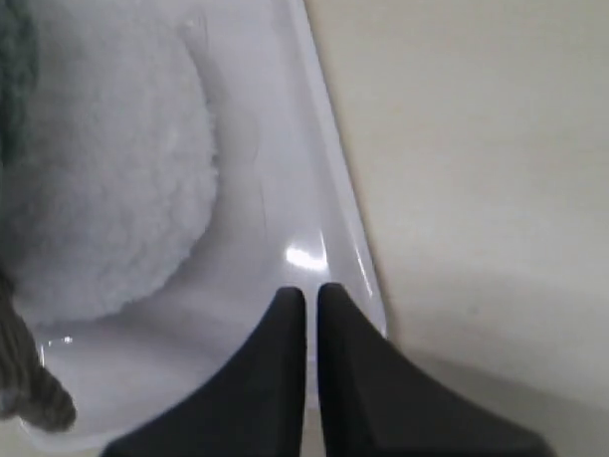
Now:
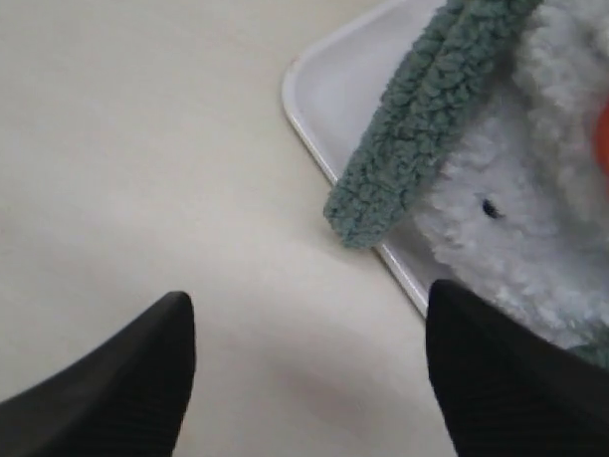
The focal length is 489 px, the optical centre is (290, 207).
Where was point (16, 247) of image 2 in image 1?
out of view
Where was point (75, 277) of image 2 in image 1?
out of view
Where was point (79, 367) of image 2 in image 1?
on the gripper
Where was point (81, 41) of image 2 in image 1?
out of view
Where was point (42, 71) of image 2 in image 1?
out of view
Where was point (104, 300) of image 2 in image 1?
out of view
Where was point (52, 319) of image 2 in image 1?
out of view
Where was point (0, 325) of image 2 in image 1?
out of view
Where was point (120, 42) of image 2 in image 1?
out of view
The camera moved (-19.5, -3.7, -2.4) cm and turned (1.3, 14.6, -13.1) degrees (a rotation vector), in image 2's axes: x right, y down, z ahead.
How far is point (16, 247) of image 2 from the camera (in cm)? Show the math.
In image 1: out of view, so can't triangulate
Depth by eye ≈ 25.2 cm
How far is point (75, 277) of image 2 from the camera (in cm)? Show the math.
In image 1: out of view, so can't triangulate
Depth by eye ≈ 24.7 cm
